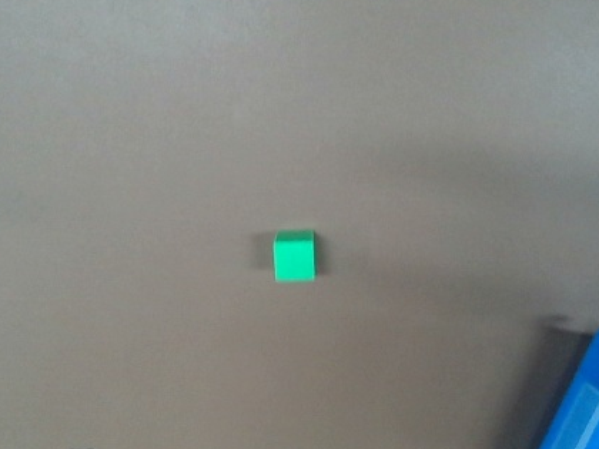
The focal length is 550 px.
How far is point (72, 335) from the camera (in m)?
0.564
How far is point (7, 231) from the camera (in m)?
0.529
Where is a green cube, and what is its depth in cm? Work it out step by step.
Pixel: (294, 247)
Edges: (274, 256), (314, 256)
Size in pixels = 314 − 274 = 40 px
True size ≈ 3.6 cm
Depth = focal length × true size / size in pixels = 550 × 3.6 / 40 = 49.5 cm
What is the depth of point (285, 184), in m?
0.498
